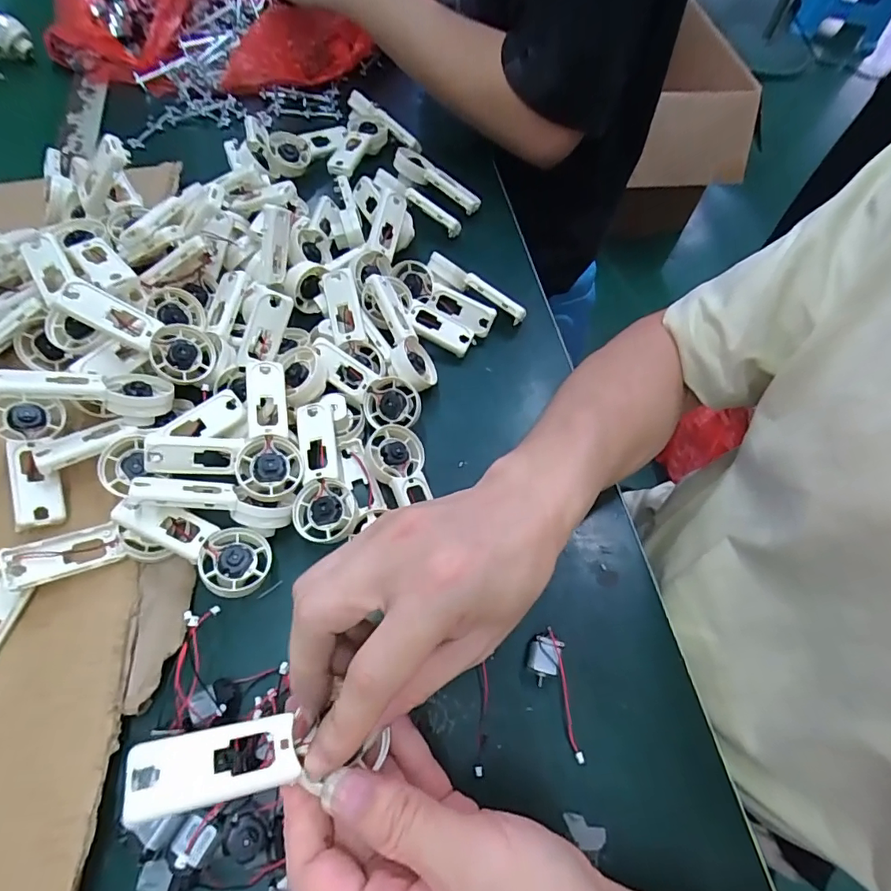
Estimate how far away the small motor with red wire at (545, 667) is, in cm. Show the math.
Edges: (551, 628), (576, 761)
True span ≈ 7.9 cm
Span in pixels = √((576 − 551)² + (761 − 628)²) = 135 px
Focal length ≈ 510 px
Distance from the camera = focal length × true span ÷ span in pixels = 510 × 7.9 ÷ 135 = 29.8 cm
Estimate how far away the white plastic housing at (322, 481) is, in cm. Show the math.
Edges: (328, 406), (322, 544)
True span ≈ 9.2 cm
Span in pixels = √((328 − 322)² + (544 − 406)²) = 138 px
Distance from the camera = focal length × true span ÷ span in pixels = 510 × 9.2 ÷ 138 = 34.0 cm
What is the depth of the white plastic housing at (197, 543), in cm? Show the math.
Edges: (111, 516), (272, 564)
True span ≈ 10.0 cm
Span in pixels = √((272 − 111)² + (564 − 516)²) = 168 px
Distance from the camera = focal length × true span ÷ span in pixels = 510 × 10.0 ÷ 168 = 30.4 cm
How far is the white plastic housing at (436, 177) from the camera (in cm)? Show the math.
Edges: (394, 154), (480, 205)
True span ≈ 9.5 cm
Span in pixels = √((480 − 394)² + (205 − 154)²) = 100 px
Distance from the camera = focal length × true span ÷ span in pixels = 510 × 9.5 ÷ 100 = 48.5 cm
